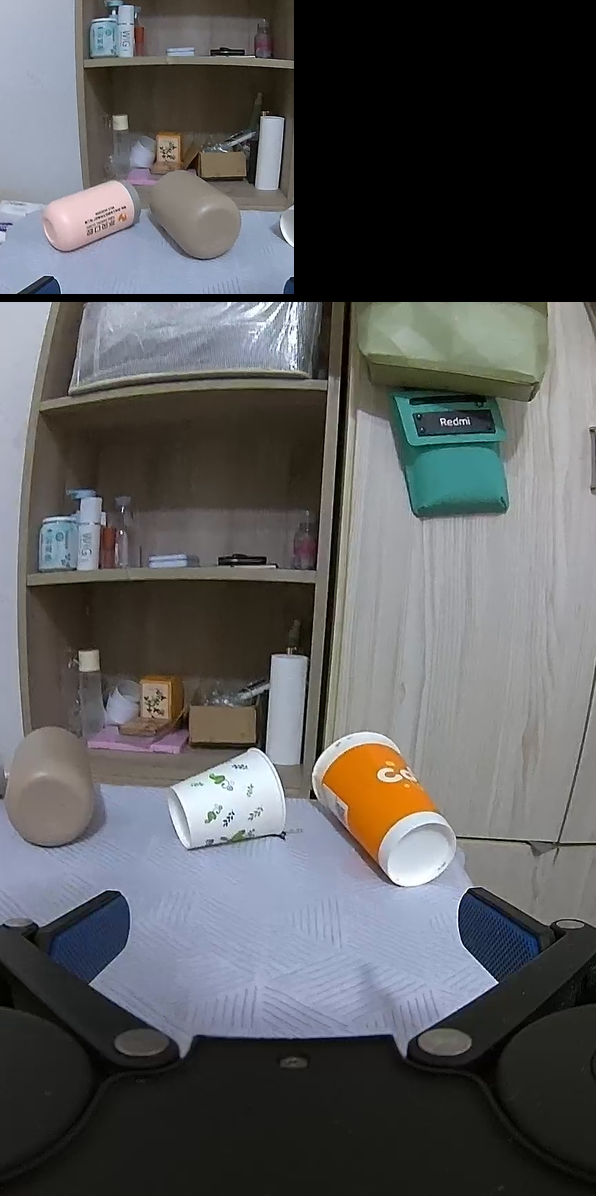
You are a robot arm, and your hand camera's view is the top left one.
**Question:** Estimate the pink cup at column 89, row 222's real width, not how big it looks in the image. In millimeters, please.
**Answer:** approximately 60 mm

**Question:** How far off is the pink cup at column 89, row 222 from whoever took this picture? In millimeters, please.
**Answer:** approximately 380 mm

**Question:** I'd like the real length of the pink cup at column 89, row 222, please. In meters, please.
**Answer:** approximately 0.119 m

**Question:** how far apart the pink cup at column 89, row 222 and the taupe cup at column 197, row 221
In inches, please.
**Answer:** approximately 4.7 in

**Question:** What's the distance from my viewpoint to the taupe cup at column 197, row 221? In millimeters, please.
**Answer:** approximately 351 mm

